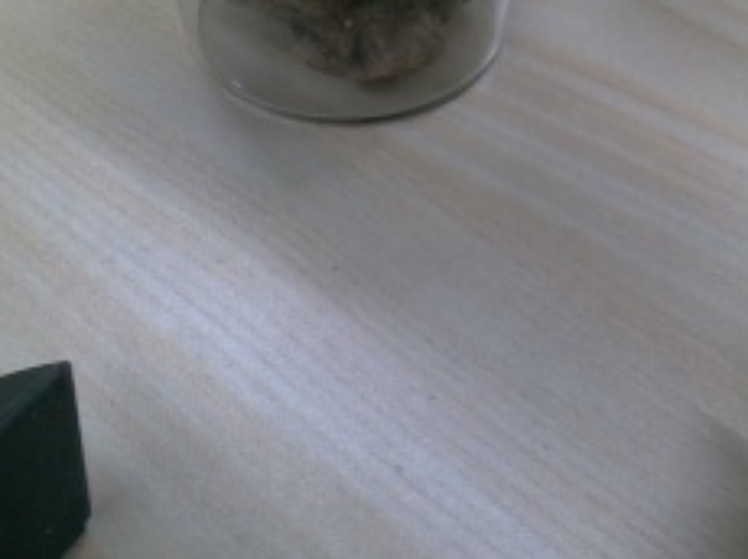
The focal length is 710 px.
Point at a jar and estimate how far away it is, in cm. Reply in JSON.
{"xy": [343, 37], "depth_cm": 11.7}
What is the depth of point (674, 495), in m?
0.099
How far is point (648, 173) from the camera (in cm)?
12.5
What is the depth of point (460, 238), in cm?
11.8
